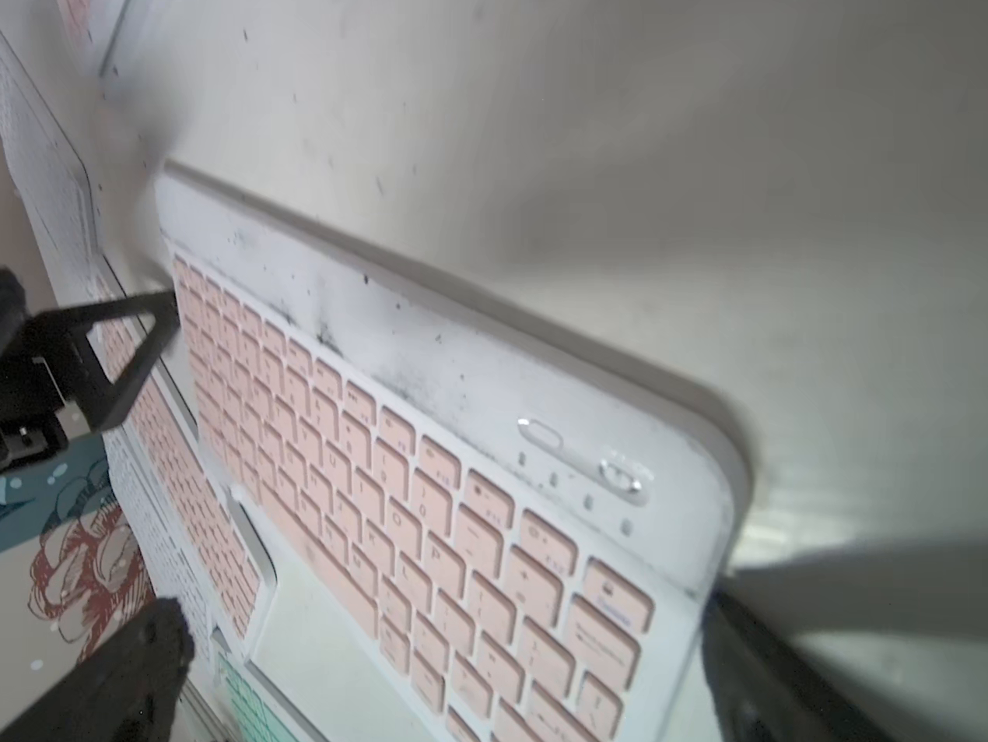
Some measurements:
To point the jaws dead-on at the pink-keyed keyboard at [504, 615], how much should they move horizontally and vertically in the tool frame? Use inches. right 0.6 and down 1.3
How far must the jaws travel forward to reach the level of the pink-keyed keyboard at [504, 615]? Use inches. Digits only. 1.0
